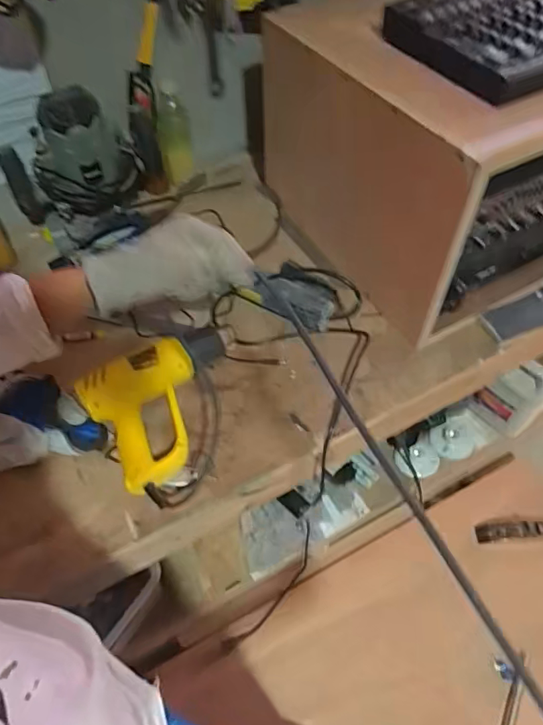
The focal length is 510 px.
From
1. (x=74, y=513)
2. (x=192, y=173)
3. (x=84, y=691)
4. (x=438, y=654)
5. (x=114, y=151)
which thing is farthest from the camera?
(x=438, y=654)

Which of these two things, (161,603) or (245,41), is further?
(161,603)

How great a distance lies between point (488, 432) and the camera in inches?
53.58

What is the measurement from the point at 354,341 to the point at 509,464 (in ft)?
3.187

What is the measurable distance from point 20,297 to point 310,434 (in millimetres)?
434

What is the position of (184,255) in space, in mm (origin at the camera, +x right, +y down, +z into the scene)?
(-80, -98, 467)

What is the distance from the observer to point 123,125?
950 mm

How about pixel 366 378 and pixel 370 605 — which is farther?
pixel 370 605

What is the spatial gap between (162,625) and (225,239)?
919 mm

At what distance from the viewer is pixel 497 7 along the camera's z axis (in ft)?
2.205

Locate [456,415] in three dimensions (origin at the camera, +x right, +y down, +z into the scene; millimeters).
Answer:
(490, 142, 1364)

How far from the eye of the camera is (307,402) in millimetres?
756

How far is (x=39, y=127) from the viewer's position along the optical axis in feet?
2.816

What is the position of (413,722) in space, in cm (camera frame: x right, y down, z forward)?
(32.3, 81.9, 114.8)

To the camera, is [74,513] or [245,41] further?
[245,41]

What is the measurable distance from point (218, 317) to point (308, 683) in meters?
0.884

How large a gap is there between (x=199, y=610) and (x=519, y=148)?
105.5cm

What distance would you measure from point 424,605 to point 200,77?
1315mm

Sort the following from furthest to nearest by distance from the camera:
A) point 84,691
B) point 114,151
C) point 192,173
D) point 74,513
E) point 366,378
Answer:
point 192,173
point 114,151
point 366,378
point 74,513
point 84,691

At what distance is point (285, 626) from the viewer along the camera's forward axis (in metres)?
1.220

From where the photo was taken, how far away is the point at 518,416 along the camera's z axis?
130.4 cm

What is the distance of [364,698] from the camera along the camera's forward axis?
45.85 inches

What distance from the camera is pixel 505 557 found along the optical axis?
1322mm
